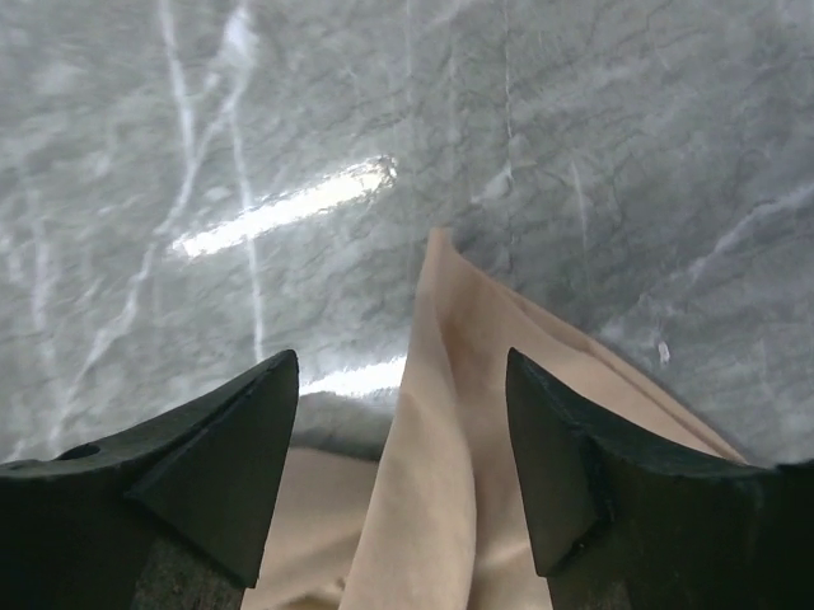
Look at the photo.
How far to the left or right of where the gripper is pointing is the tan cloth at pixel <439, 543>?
1.4 centimeters to the right

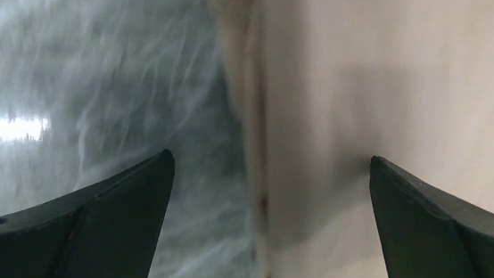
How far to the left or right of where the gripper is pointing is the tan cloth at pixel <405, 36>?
5.7 centimeters to the right

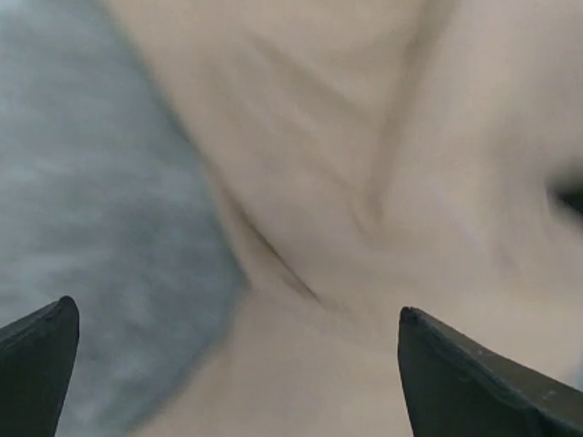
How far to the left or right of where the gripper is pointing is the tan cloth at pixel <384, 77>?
7.1 centimeters to the right

